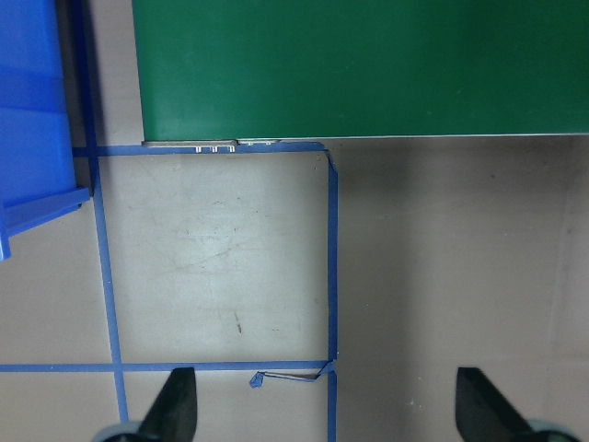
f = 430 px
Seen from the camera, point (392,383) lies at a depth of 0.482 m.
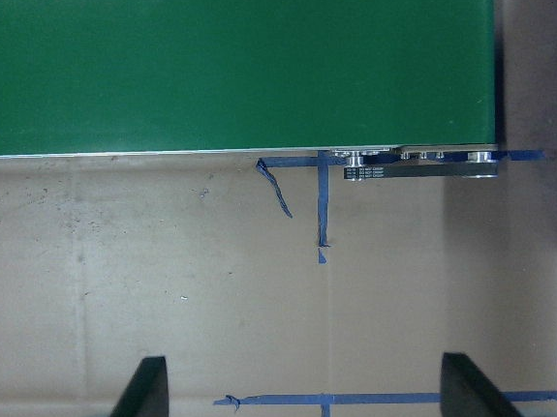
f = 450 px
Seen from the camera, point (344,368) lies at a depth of 0.460 m.
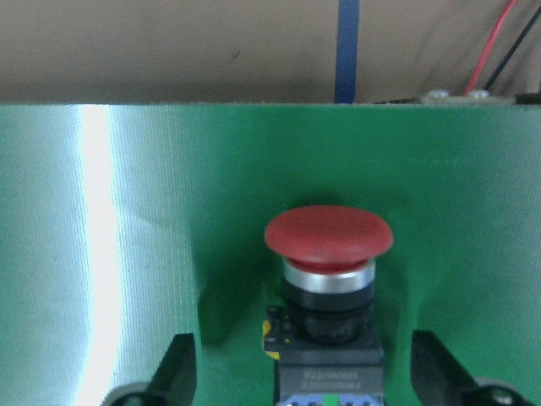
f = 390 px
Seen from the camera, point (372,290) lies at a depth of 0.133 m.
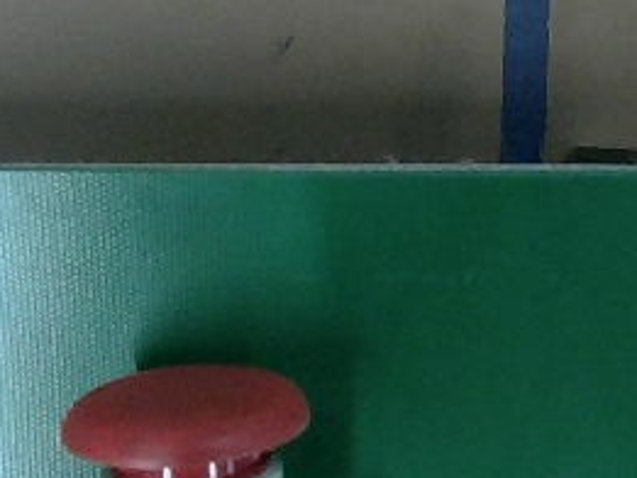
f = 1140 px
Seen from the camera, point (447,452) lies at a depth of 0.203 m.
